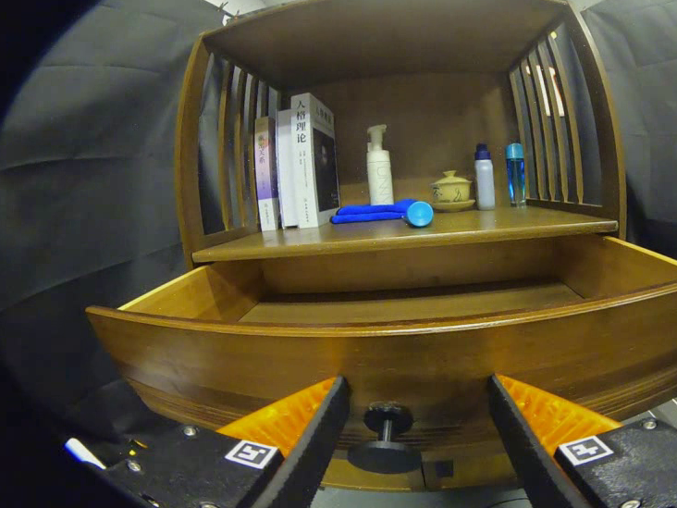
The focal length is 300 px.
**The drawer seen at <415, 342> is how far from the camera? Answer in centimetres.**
The camera is 13.0 cm from the drawer seen at <415, 342>.

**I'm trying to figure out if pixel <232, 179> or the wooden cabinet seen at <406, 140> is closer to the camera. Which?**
That's pixel <232, 179>.

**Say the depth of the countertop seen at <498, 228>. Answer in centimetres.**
It's 28.3 cm away.

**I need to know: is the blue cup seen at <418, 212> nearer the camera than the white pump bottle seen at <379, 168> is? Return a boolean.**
true

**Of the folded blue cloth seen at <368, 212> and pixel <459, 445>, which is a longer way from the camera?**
The folded blue cloth seen at <368, 212> is further.

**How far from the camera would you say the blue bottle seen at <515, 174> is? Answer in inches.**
Around 18.7 in.

